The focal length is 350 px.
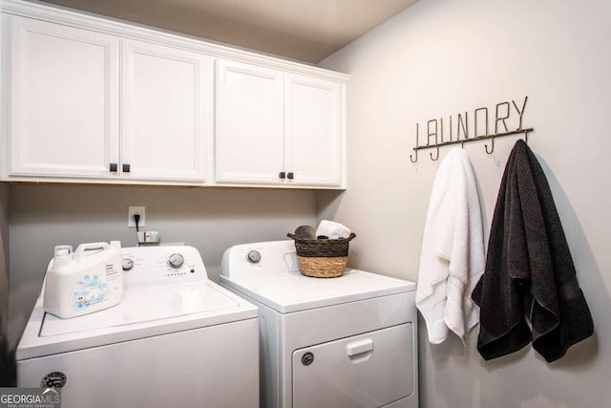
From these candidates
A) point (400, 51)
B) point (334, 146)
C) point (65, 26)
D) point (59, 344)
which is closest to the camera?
point (59, 344)

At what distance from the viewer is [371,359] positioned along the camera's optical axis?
5.28 ft

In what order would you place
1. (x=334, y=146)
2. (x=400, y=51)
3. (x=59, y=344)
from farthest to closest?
(x=334, y=146)
(x=400, y=51)
(x=59, y=344)

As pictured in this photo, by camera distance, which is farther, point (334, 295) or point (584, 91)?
point (334, 295)

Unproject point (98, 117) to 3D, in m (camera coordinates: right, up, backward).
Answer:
(-0.93, 0.39, -1.59)

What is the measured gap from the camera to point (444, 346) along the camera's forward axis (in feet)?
5.54

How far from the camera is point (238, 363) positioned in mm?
1299

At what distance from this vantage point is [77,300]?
4.10 ft

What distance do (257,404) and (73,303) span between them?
2.49 ft

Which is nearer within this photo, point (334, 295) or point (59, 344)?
point (59, 344)

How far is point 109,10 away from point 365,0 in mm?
1353

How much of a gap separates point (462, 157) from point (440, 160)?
174mm

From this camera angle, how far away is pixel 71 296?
123 cm

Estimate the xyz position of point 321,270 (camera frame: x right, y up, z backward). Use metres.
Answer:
(0.09, -0.36, -1.91)

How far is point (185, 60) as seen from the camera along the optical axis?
5.83 feet

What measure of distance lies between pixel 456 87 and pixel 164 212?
1.68m

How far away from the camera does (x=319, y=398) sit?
1.46 meters

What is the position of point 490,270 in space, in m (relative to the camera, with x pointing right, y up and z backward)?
(0.72, -0.26, -1.37)

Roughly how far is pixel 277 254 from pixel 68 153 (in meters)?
1.14

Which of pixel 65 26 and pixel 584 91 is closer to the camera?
pixel 584 91

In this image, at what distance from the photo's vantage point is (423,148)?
180cm

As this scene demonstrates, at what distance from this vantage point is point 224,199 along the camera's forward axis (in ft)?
7.38

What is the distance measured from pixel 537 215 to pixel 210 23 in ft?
6.24
